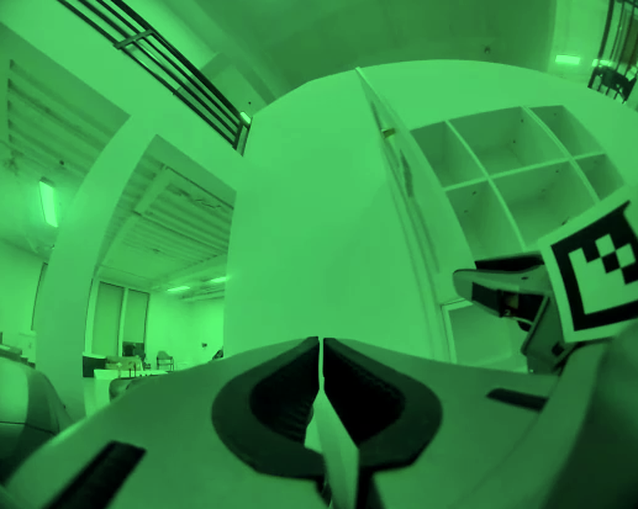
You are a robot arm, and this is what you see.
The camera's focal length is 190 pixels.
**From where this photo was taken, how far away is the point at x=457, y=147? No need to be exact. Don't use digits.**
fifty-five centimetres

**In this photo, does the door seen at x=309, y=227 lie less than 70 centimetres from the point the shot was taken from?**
no

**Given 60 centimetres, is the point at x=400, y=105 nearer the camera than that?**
no

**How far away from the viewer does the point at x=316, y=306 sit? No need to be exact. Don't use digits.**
eighty-five centimetres

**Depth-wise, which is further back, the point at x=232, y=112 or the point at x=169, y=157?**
the point at x=232, y=112

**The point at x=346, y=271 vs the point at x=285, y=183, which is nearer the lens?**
the point at x=346, y=271

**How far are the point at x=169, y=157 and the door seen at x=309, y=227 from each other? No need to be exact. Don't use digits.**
one hundred eighteen centimetres

